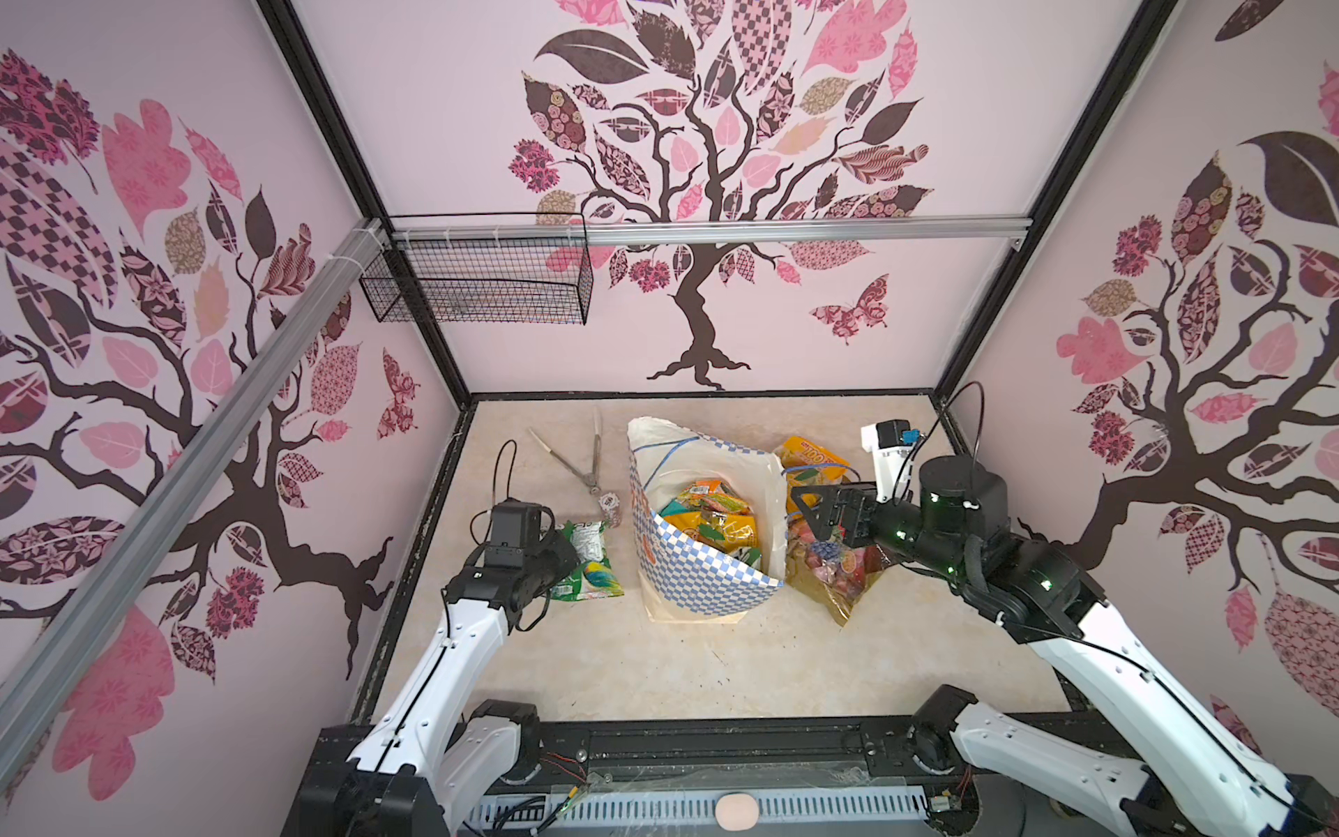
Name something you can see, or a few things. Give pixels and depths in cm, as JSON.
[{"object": "black wire basket", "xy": [465, 282], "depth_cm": 124.1}, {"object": "metal tongs", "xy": [593, 486], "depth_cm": 105.7}]
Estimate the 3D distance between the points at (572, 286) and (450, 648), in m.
0.569
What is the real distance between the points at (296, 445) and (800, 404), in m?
0.985
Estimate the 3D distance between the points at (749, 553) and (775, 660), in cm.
19.6
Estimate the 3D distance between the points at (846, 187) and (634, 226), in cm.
38.7
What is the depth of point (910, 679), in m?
0.829
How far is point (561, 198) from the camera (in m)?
0.911
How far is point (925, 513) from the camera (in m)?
0.495
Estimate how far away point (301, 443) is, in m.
0.758
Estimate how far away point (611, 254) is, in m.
1.005
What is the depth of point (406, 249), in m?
0.947
